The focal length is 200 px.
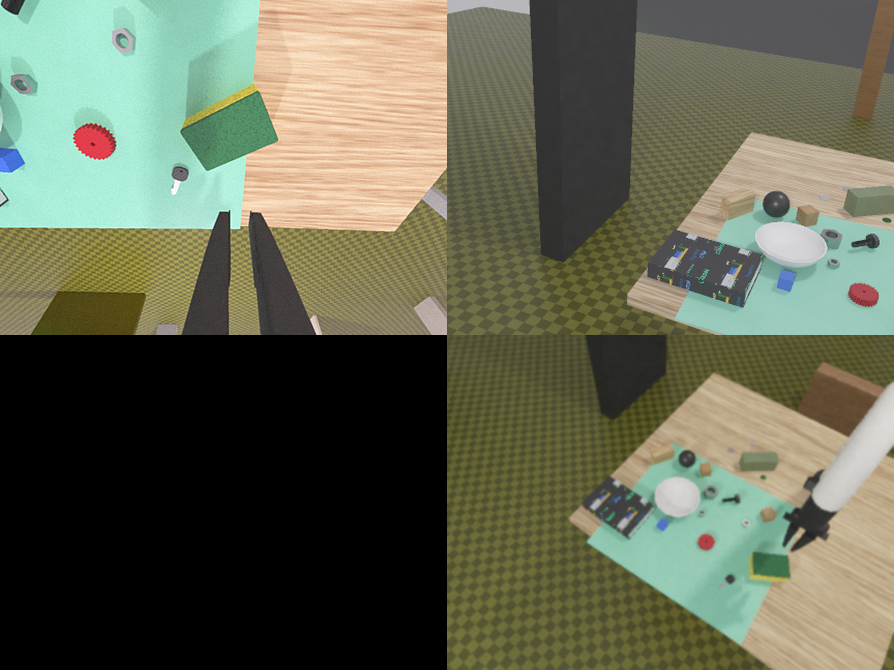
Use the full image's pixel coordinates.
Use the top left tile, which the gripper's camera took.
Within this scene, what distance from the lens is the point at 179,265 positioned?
179.7 centimetres

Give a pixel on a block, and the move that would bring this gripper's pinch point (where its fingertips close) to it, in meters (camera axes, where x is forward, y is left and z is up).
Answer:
[10, 160], offset (0.142, 0.296, 0.042)

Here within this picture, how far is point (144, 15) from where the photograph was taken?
7.78 inches

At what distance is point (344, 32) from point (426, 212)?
72.28 inches

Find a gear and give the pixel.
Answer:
(94, 141)

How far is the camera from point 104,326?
1.834 metres

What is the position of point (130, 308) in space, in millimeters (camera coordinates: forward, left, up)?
(1967, 898, -1366)

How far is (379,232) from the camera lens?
5.072ft

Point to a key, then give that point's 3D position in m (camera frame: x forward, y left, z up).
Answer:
(179, 177), at (0.304, 0.067, -0.015)

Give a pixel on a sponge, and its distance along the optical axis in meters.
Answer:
(230, 128), 0.223 meters

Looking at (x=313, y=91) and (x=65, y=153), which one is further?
(x=65, y=153)

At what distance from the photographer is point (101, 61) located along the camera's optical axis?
0.721 ft

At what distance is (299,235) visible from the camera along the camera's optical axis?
156.3cm

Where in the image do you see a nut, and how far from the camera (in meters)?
[118,43], 0.205 meters

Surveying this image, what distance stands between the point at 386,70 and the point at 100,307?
2649 mm

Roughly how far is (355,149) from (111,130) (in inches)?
13.16

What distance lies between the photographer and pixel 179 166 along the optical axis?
0.975ft

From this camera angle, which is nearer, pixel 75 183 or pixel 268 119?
pixel 268 119

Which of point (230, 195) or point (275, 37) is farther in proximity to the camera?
point (230, 195)

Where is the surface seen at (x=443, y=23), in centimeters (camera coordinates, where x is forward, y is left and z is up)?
(20.3, -22.0, 14.5)

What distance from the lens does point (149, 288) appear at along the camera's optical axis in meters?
2.031

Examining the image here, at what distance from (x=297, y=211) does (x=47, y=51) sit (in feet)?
1.304
